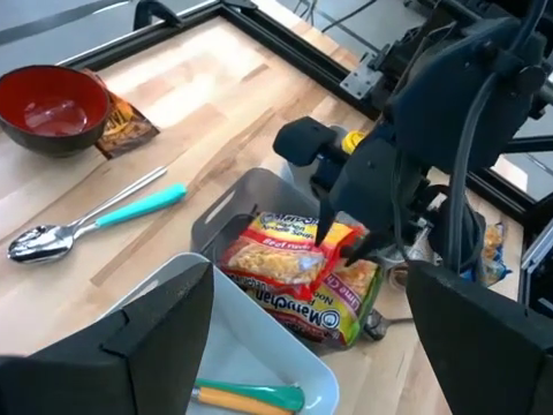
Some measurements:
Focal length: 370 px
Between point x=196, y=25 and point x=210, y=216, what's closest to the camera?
Point x=210, y=216

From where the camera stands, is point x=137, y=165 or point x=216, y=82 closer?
Point x=137, y=165

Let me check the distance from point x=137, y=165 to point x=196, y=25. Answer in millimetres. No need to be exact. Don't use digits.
Three hundred fifty-seven millimetres

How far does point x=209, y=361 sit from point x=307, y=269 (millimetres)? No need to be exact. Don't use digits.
One hundred thirty-five millimetres

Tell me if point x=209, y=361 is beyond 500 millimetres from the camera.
No

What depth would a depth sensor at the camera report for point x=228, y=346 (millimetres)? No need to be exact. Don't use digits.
Three hundred eighty-six millimetres

